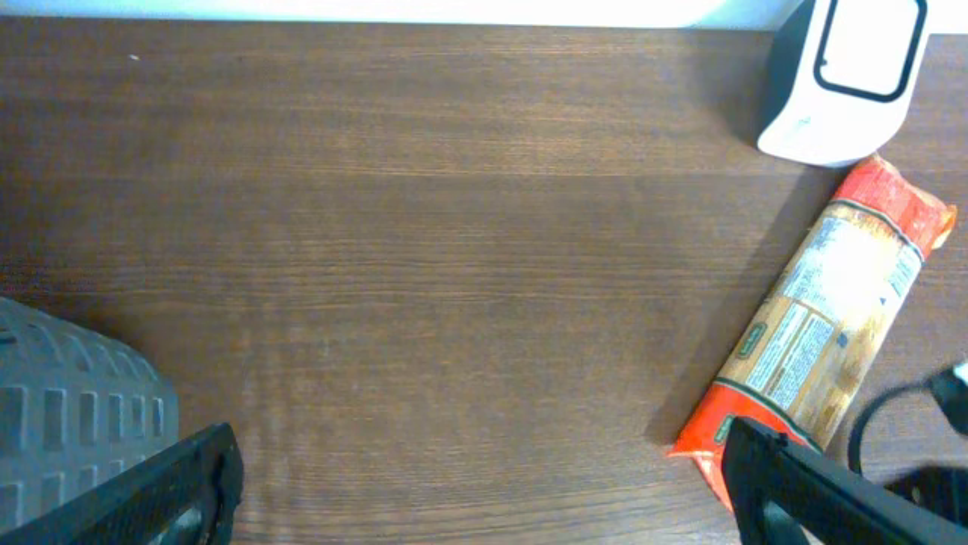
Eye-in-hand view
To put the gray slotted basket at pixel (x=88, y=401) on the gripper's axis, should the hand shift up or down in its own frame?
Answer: Down.
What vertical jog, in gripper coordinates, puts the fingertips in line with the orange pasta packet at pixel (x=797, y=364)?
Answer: Down by 14.2 centimetres.
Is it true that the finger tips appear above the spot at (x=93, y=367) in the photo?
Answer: No.
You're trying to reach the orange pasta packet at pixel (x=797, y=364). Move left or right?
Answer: Right.
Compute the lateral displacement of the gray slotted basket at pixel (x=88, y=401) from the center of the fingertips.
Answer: Left by 18.9 centimetres.
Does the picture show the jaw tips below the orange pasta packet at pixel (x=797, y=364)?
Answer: Yes.
